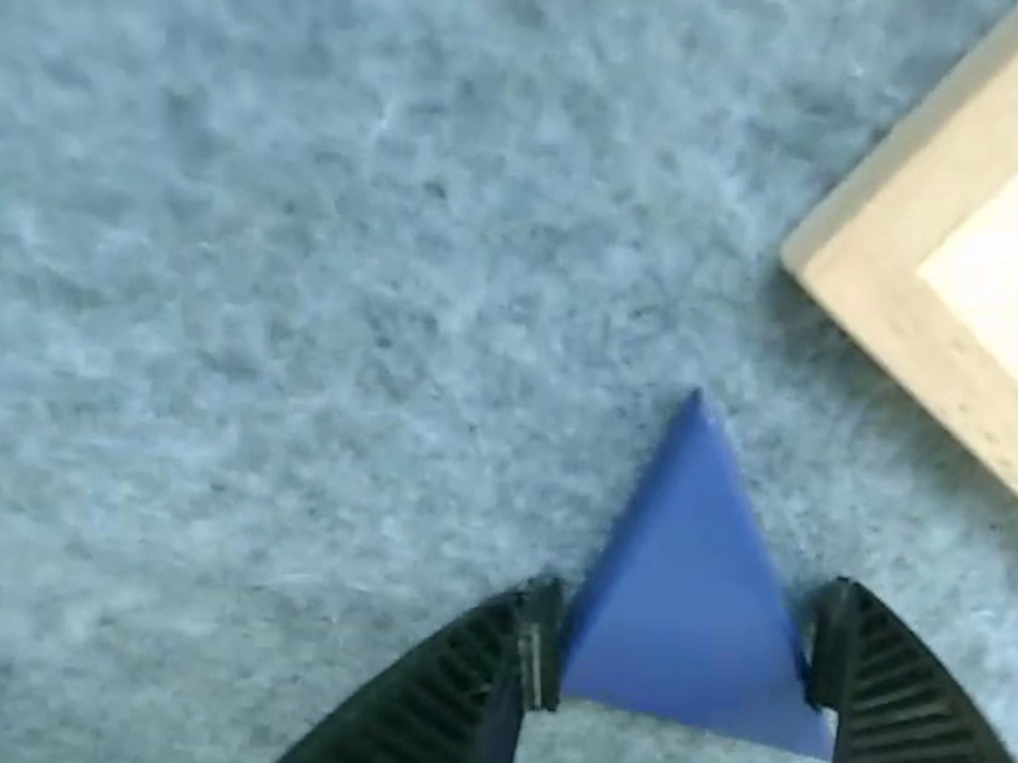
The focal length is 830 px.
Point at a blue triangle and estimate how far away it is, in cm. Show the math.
Pixel: (680, 625)
Edges: (567, 645), (772, 570)
Span in the image = √((772 − 567)² + (645 − 570)²) = 218 px
True span ≈ 2.9 cm
Depth = focal length × true span / span in the image = 830 × 2.9 / 218 = 11.0 cm
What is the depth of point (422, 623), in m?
0.117
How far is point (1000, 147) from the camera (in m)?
0.082
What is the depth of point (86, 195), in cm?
8.2
